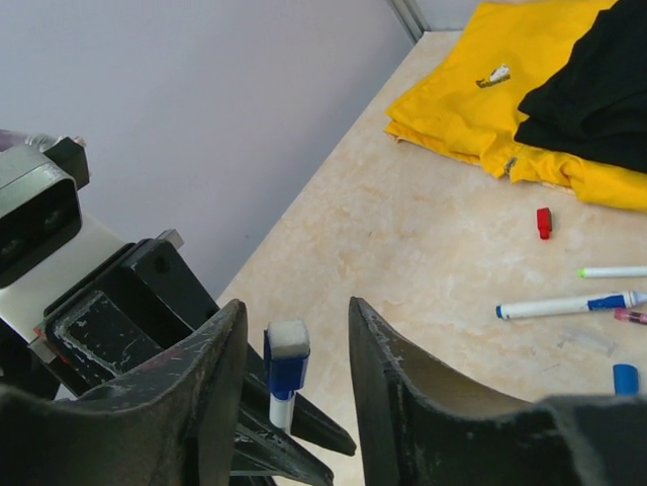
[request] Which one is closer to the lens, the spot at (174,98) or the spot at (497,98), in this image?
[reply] the spot at (497,98)
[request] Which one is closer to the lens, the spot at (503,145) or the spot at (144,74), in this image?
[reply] the spot at (503,145)
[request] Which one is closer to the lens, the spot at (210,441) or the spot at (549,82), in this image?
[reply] the spot at (210,441)
